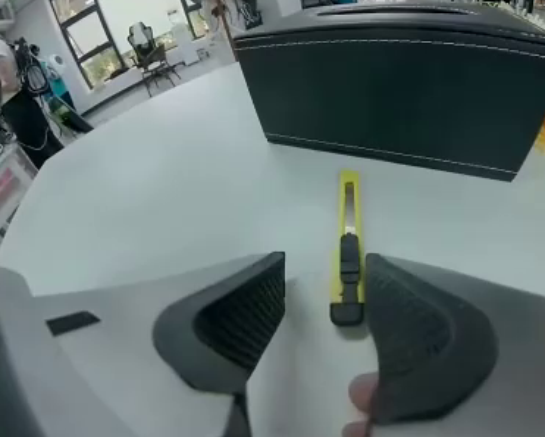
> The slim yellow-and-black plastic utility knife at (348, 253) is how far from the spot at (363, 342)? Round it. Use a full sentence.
The segment joining the spot at (363, 342) and the slim yellow-and-black plastic utility knife at (348, 253) has a length of 4 cm.
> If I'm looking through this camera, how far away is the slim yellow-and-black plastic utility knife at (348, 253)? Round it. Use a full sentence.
The distance from the camera to the slim yellow-and-black plastic utility knife at (348, 253) is 10 cm.
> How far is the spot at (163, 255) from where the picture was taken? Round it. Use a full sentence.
The camera sees the spot at (163, 255) at a depth of 16 cm.
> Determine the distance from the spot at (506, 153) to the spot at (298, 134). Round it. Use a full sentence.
The 3D distance between the spot at (506, 153) and the spot at (298, 134) comes to 14 cm.
